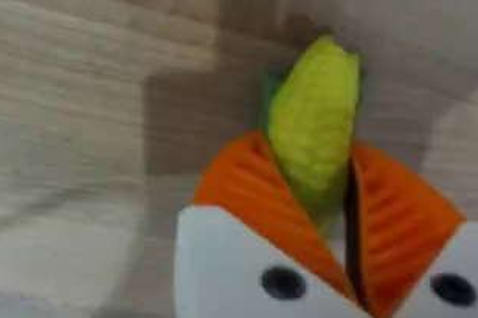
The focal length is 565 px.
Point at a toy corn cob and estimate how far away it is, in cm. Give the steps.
Location: (317, 115)
Opposite edges: (268, 124), (352, 138)
Size in the image = √((352 − 268)² + (138 − 124)²) = 85 px
Real size ≈ 2.6 cm
Depth = focal length × real size ÷ size in the image = 565 × 2.6 ÷ 85 = 17.3 cm
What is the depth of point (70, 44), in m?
0.182
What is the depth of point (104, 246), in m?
0.219
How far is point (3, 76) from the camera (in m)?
0.186
